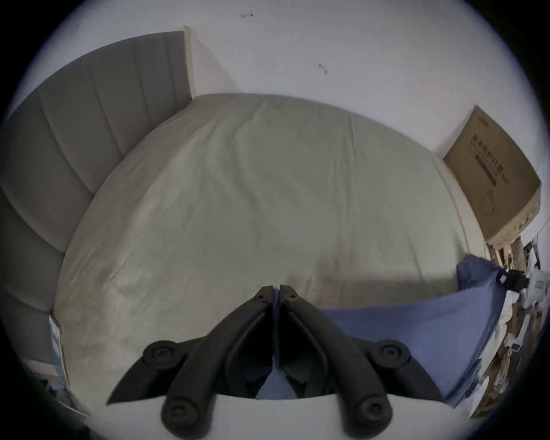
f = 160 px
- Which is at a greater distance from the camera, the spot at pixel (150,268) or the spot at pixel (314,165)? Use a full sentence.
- Of the spot at pixel (150,268) and the spot at pixel (314,165), the one farther from the camera is the spot at pixel (314,165).
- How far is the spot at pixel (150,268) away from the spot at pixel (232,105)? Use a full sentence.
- Between the spot at pixel (150,268) and the spot at pixel (232,105), the distance is 57.2 centimeters.
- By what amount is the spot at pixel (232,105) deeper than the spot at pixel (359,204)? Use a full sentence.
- The distance from the camera to the spot at pixel (232,105) exceeds that to the spot at pixel (359,204) by 20.2 centimeters.
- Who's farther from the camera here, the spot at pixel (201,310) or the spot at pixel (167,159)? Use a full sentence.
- Of the spot at pixel (201,310) and the spot at pixel (167,159), the more distant from the viewpoint is the spot at pixel (167,159).
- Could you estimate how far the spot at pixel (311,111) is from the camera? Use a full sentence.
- From the look of it, the spot at pixel (311,111) is 50.4 centimeters from the camera.
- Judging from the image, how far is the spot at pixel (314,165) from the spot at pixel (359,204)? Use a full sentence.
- In the real scene, the spot at pixel (314,165) and the spot at pixel (359,204) are separated by 12.3 centimeters, point to point.
